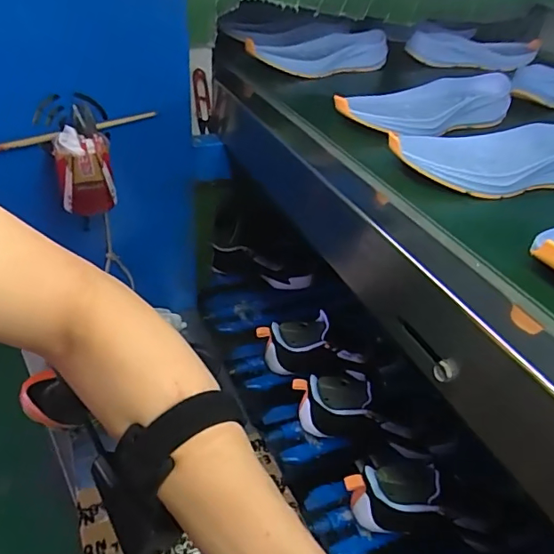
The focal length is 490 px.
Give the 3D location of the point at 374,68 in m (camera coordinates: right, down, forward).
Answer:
(0.156, -0.333, 0.794)

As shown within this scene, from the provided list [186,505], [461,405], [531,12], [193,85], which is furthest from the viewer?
[531,12]

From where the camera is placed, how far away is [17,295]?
0.831 ft

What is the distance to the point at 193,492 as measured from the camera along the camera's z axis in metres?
0.27

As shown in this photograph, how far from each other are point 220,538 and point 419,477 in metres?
0.37

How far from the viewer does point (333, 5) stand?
70.8cm

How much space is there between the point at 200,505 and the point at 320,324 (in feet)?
1.71

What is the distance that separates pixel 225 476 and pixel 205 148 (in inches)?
21.28

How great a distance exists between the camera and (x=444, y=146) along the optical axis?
0.51 metres

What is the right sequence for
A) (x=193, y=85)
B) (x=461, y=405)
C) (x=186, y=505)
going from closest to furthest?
1. (x=186, y=505)
2. (x=461, y=405)
3. (x=193, y=85)

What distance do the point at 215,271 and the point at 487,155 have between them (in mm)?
602

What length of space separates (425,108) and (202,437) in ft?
1.58

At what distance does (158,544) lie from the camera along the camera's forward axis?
294 mm

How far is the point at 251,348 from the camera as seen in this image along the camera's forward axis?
83.3 centimetres

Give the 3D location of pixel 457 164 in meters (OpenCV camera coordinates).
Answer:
(0.168, -0.104, 0.463)

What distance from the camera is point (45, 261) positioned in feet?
0.92

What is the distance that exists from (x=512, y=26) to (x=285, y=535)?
96.3 centimetres

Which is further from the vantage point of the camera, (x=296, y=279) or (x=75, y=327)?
(x=296, y=279)

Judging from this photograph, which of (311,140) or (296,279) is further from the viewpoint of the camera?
(296,279)

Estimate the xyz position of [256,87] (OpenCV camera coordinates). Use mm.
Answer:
(-30, -274, 718)

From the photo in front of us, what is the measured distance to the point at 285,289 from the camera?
967mm

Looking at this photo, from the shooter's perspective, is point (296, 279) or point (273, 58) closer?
point (273, 58)

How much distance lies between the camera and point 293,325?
77.3 centimetres
